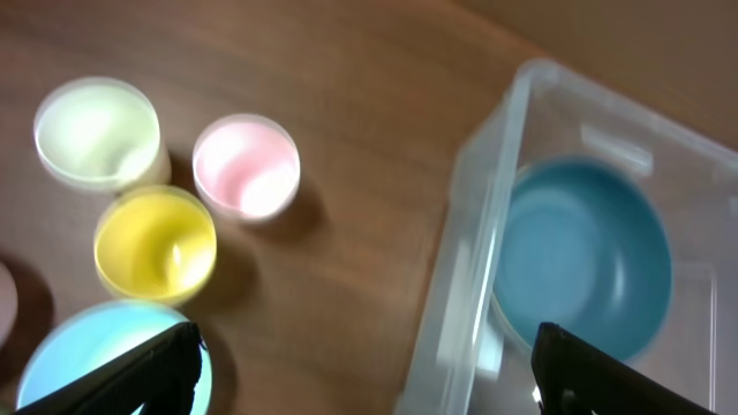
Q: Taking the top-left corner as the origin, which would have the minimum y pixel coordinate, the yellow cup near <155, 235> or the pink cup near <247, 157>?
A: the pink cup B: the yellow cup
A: A
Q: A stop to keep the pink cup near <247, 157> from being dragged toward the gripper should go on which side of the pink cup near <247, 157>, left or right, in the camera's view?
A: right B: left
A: A
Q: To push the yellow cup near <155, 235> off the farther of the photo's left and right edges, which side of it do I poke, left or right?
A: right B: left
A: B
